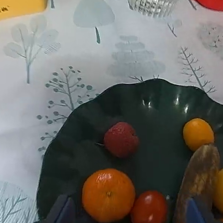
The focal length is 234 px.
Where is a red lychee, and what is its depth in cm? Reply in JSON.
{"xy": [121, 139], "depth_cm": 21.2}
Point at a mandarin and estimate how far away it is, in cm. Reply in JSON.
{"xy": [108, 194], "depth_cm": 18.4}
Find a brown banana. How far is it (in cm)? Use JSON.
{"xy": [195, 188], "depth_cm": 19.4}
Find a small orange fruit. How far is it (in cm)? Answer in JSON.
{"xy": [198, 134], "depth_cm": 22.7}
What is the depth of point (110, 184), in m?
0.188
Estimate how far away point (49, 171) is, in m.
0.198
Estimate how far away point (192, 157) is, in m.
0.206
